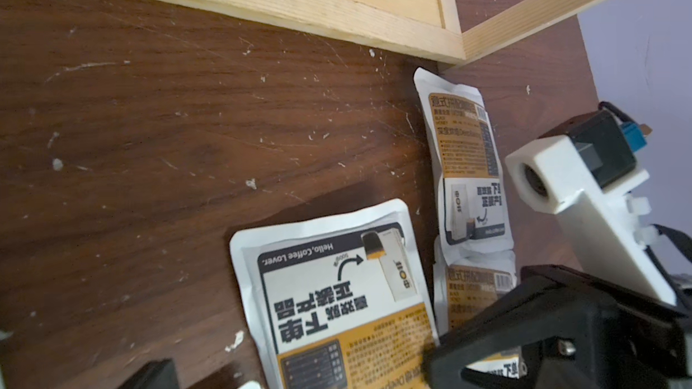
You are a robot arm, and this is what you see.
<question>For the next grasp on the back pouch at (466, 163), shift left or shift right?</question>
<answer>right</answer>
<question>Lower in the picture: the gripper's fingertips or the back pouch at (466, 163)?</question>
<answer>the gripper's fingertips</answer>
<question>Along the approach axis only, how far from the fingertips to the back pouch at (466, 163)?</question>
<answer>roughly 16.0 cm</answer>
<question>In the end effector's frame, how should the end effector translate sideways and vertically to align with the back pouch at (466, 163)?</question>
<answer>right: 8.0 cm, down: 3.7 cm</answer>
